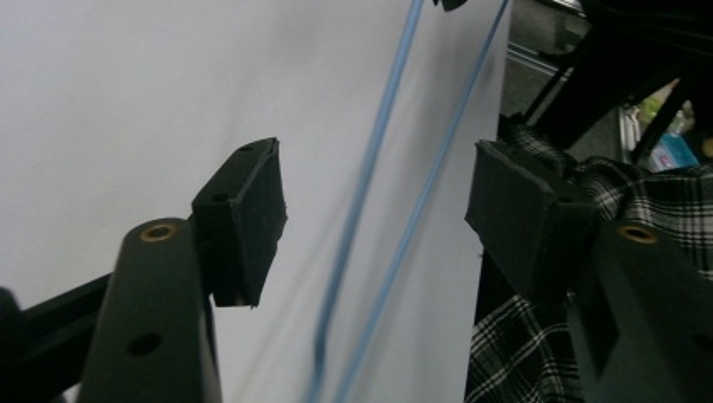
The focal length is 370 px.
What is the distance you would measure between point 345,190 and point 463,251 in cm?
9.4

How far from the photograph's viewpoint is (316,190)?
252 mm

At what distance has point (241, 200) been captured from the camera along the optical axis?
79 millimetres

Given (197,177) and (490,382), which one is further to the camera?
(490,382)

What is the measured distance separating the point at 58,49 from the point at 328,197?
0.691 ft

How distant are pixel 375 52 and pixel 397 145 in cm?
9.0

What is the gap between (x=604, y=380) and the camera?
0.217ft

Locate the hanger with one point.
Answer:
[370, 168]

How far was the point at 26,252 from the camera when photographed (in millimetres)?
199

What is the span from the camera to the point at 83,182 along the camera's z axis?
8.64 inches

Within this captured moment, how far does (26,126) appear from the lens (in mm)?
224

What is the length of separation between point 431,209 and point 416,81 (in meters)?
0.12

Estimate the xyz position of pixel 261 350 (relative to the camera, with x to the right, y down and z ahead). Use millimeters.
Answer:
(-54, 85, 207)

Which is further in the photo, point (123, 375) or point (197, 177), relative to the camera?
point (197, 177)

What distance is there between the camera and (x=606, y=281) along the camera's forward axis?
0.228 ft

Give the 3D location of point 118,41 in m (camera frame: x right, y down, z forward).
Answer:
(-0.171, -0.116, 0.260)

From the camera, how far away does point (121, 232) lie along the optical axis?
21.4cm

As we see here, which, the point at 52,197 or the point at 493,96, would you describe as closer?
the point at 52,197
